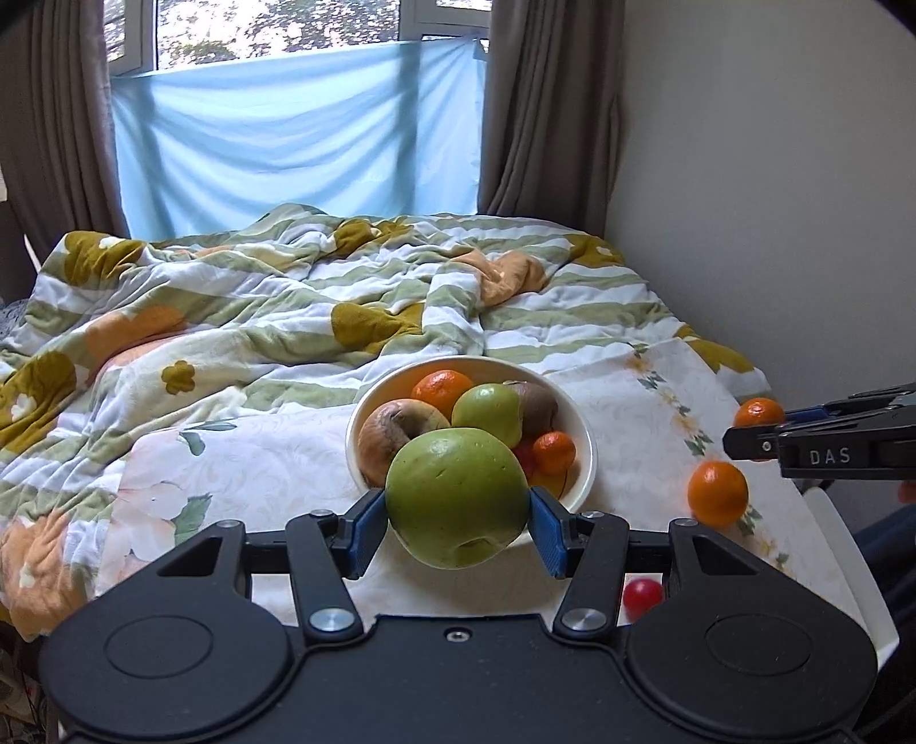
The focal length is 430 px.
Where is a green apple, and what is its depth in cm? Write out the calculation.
Position in the image: (456, 489)
Endpoints: (389, 519), (524, 474)
Size in the image = sqrt((524 - 389)^2 + (519 - 474)^2) = 142 px
Physical size ≈ 4.5 cm
Depth = focal length * physical size / size in the image = 430 * 4.5 / 142 = 13.6 cm
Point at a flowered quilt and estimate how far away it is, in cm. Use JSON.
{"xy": [291, 311], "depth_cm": 74.9}
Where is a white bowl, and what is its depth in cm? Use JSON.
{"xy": [395, 386], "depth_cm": 36.8}
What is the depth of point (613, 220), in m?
1.27
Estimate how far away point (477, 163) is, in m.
1.36
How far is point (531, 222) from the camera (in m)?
1.22
